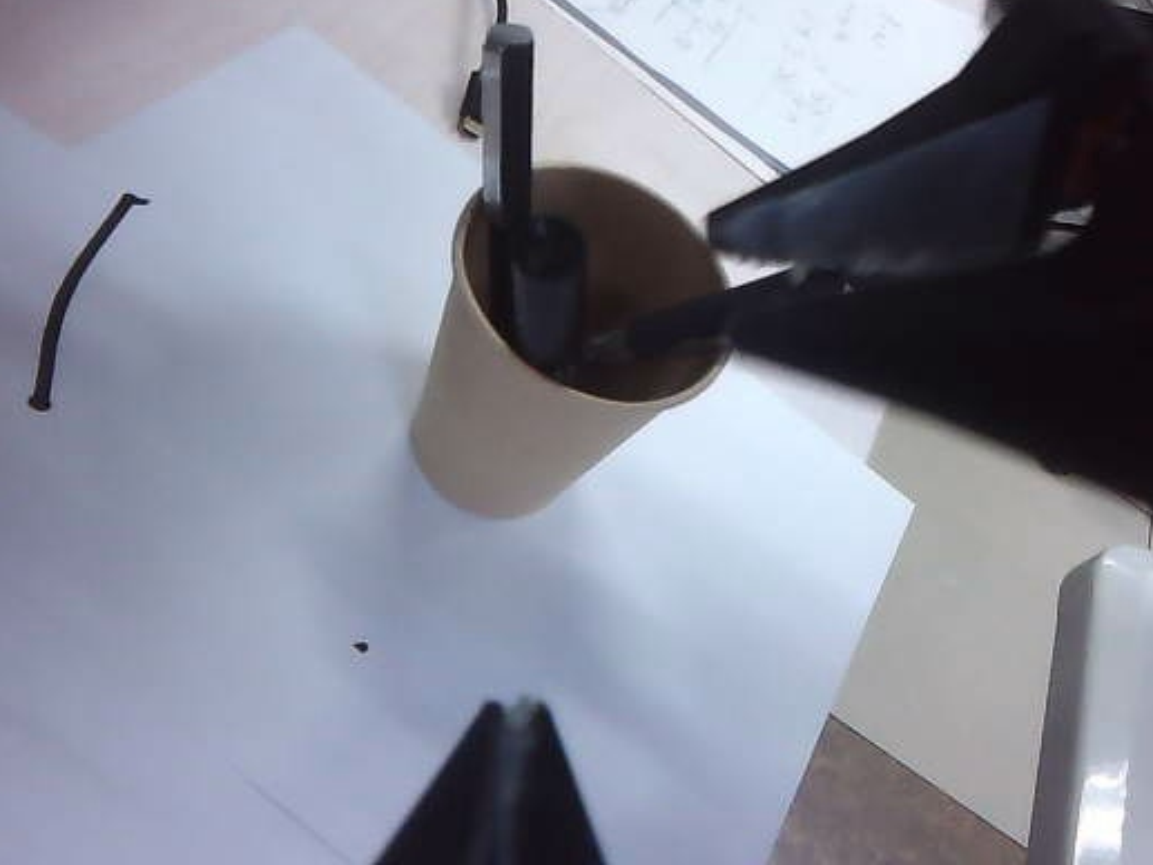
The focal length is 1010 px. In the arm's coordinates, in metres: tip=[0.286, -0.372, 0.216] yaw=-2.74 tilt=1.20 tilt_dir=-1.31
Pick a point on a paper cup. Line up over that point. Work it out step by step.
Paper cup: pixel (534, 429)
Where the gripper would land: below the picture
Error right in the picture ≈ 0.026 m
Error up in the picture ≈ 0.105 m
Picture right, in the arm's axes = (cos(yaw), sin(yaw)) = (cos(-2.74), sin(-2.74)) = (-0.920, -0.391)
Picture up, in the arm's axes = (-sin(yaw), cos(yaw)) = (0.391, -0.920)
Move = error right · picture right + error up · picture up = 0.026 · (-0.920, -0.391) + 0.105 · (0.391, -0.920) = (0.017, -0.107) m
New position = tip + move = (0.286, -0.372) + (0.017, -0.107) = (0.303, -0.479) m
Distance to move = √(0.017² + (-0.107)²) = 0.108 m
Lined up already (within 0.02 m)? 0.108 ≥ 0.02, so no
